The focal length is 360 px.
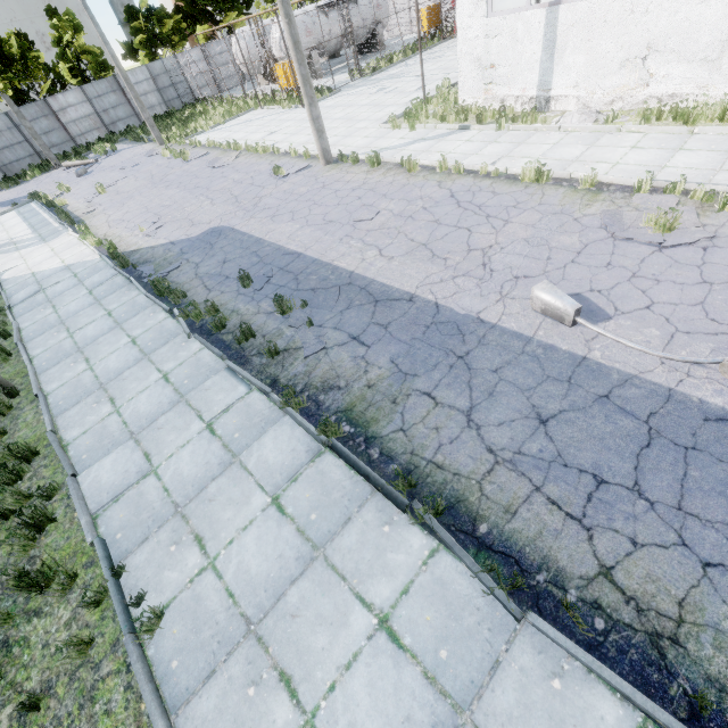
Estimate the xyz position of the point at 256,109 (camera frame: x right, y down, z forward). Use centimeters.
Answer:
(-757, -1791, 2564)

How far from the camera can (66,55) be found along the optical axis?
103 ft

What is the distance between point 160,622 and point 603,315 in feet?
24.3

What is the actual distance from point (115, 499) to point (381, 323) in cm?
515

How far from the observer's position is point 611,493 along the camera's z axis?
405 cm

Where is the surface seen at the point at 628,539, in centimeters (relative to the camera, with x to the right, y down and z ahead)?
(271, 180, 373)

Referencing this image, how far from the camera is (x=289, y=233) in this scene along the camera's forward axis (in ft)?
34.5

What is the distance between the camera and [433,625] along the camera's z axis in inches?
142

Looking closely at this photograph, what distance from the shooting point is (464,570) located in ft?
12.7

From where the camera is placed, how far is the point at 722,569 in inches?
134

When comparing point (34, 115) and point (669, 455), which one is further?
point (34, 115)

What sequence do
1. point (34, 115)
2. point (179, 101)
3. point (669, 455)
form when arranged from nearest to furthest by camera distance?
point (669, 455) → point (34, 115) → point (179, 101)

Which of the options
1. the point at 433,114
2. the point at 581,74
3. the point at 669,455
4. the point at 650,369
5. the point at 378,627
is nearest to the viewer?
the point at 378,627

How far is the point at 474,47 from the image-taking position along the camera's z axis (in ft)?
42.7

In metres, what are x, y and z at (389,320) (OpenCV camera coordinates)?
(0.49, -0.83, 6.92)

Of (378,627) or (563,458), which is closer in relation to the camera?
(378,627)

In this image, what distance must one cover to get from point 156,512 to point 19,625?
73.0 inches

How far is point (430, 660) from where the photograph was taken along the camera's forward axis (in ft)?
11.3

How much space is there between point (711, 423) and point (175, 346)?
29.6ft

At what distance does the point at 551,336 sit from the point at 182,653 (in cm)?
636

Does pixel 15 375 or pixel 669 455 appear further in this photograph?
pixel 15 375

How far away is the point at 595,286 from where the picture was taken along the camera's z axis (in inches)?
249

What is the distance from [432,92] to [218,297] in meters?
16.4
